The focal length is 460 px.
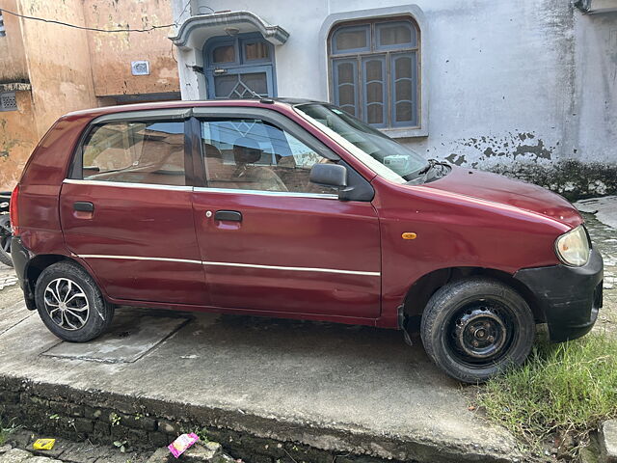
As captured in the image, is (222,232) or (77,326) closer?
(222,232)

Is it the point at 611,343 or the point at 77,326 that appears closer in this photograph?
the point at 611,343

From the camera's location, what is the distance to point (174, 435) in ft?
9.39

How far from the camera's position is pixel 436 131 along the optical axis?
793 centimetres

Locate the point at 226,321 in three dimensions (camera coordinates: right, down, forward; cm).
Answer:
(-69, 76, 391)

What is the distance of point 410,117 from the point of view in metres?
8.09

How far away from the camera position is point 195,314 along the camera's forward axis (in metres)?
4.10

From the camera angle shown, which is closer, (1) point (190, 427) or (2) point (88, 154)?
(1) point (190, 427)

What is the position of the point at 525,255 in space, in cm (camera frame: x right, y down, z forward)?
(120, 13, 257)

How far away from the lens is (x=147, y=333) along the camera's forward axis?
383 centimetres

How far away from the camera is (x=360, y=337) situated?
3.50 m

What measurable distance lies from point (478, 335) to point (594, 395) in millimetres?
634

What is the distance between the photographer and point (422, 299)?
9.78ft

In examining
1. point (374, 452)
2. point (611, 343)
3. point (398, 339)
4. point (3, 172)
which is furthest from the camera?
point (3, 172)

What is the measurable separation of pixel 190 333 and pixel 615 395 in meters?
2.89

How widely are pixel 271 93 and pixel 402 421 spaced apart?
712 cm

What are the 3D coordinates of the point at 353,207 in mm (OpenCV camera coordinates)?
(272, -143, 2814)

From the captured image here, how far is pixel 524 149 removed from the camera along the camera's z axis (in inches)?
304

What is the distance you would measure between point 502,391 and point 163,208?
243 centimetres

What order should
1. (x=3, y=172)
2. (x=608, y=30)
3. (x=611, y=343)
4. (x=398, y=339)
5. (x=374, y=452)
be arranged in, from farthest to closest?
1. (x=3, y=172)
2. (x=608, y=30)
3. (x=398, y=339)
4. (x=611, y=343)
5. (x=374, y=452)

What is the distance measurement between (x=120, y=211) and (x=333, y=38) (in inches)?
236

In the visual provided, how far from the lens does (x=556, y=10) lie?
7.18m

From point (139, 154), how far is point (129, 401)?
174 centimetres
